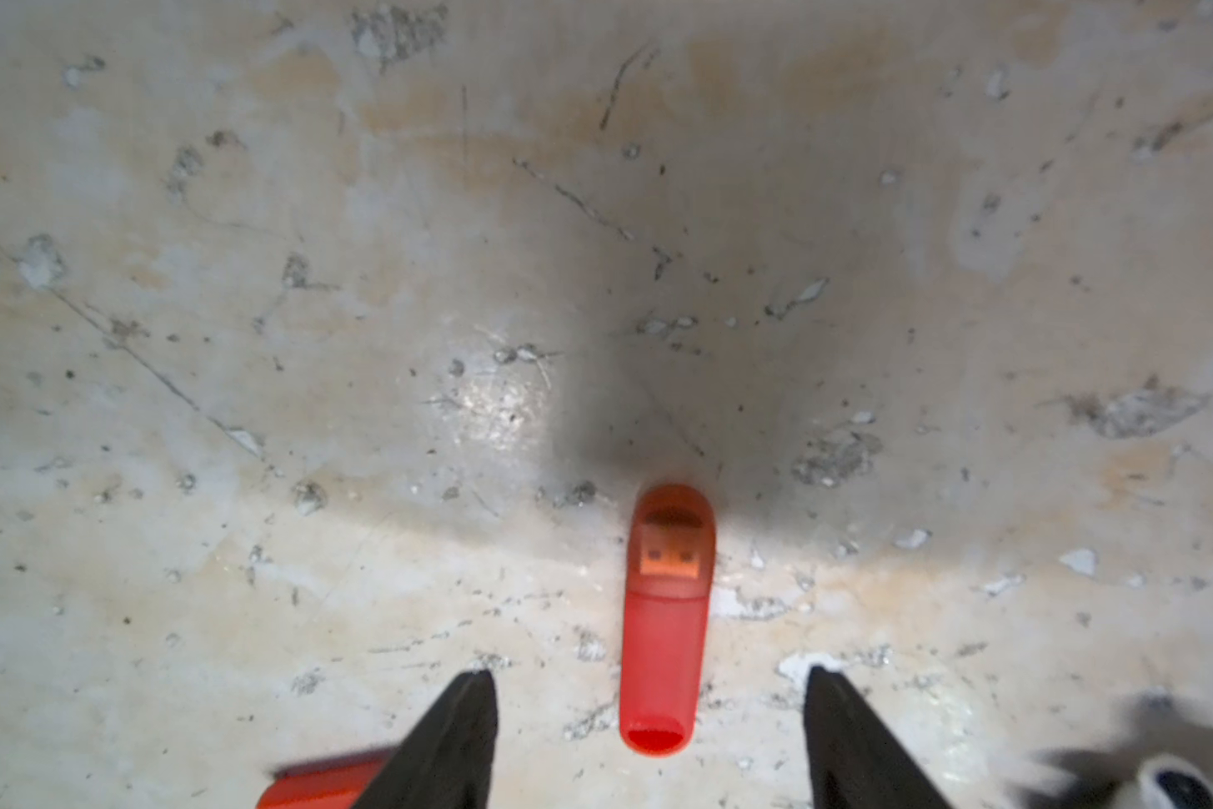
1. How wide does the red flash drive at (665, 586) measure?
1.6 cm.
